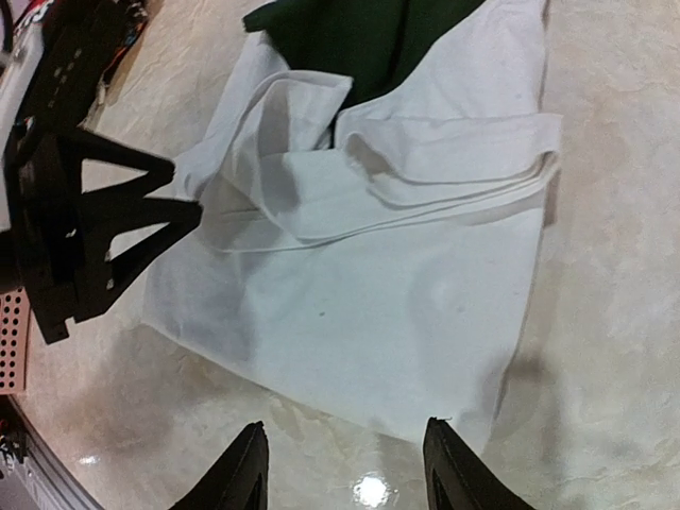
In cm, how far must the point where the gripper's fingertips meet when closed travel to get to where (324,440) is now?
11.8

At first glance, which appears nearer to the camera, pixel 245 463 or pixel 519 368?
pixel 245 463

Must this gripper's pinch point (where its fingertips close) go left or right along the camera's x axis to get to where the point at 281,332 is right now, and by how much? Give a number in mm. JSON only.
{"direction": "left", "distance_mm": 35}

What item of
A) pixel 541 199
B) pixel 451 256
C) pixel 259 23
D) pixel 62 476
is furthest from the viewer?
pixel 62 476

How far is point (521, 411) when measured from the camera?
0.16 meters

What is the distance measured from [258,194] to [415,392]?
138mm

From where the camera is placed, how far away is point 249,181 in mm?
207

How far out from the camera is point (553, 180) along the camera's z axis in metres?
0.18

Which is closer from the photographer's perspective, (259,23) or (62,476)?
(259,23)

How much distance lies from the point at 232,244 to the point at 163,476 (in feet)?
0.67

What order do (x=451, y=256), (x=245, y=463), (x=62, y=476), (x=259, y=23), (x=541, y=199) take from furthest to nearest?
1. (x=62, y=476)
2. (x=259, y=23)
3. (x=451, y=256)
4. (x=541, y=199)
5. (x=245, y=463)

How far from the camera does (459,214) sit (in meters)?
0.17

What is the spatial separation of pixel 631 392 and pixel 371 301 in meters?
0.15

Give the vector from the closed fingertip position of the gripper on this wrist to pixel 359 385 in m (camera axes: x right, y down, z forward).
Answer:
(0.008, 0.015, 0.086)

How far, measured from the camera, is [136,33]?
376 millimetres

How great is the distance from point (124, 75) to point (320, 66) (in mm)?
312

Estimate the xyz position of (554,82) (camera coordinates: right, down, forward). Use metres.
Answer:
(0.134, -0.108, 0.184)

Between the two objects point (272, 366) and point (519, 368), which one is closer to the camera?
point (519, 368)

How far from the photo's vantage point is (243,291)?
0.22 metres

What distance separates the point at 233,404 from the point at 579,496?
0.22m

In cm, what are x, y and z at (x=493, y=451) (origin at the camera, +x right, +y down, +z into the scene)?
(8.0, 10.4, 16.1)

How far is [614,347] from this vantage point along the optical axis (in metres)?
0.15

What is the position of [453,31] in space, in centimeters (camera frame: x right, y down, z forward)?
(7.2, -14.3, 19.6)

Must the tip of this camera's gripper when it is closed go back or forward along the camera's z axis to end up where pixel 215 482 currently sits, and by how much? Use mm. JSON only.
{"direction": "back", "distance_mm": 31}

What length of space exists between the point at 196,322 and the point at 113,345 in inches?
4.90

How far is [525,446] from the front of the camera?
0.15 metres

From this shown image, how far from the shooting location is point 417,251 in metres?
0.18
